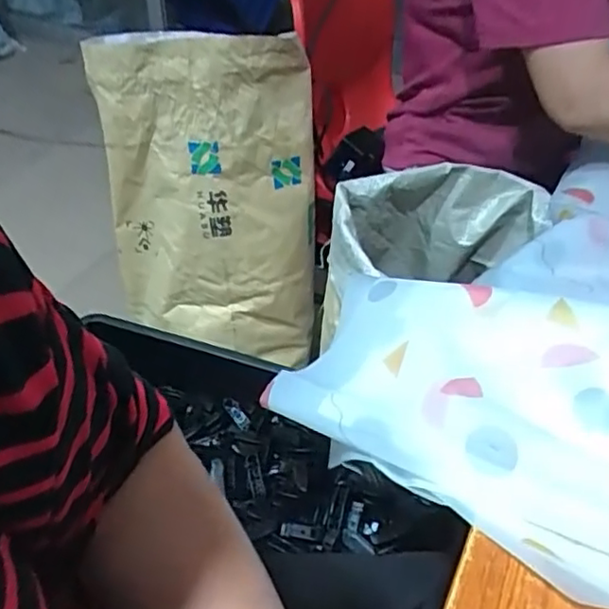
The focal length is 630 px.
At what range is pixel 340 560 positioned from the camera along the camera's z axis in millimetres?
532

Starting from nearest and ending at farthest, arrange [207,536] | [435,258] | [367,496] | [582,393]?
[207,536] < [582,393] < [367,496] < [435,258]

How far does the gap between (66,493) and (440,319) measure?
30.7 cm

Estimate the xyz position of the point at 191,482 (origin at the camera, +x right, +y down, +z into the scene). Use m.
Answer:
(-0.059, 0.093, 0.328)

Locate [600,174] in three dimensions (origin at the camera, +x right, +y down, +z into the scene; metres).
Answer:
(0.330, -0.145, 0.703)

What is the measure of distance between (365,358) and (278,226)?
42.1 cm

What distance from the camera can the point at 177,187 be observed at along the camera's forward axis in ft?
2.718

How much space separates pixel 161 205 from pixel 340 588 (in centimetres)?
55.8

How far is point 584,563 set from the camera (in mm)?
370

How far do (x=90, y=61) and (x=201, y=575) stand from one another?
740 millimetres

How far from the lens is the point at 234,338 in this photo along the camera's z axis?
94.2cm

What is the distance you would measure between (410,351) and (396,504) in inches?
14.20

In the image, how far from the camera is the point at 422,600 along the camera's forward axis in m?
0.473

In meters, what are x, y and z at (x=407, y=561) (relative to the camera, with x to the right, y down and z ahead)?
(0.085, 0.214, 0.523)

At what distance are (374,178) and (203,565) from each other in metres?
0.560

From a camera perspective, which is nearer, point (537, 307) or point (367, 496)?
point (537, 307)

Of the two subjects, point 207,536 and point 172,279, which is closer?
point 207,536

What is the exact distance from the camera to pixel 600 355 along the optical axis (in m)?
0.438

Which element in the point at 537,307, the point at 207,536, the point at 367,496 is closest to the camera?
the point at 207,536

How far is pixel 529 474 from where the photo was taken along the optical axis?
0.379 meters

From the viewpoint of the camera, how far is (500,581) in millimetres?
355

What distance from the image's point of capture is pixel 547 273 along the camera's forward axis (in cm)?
56.1
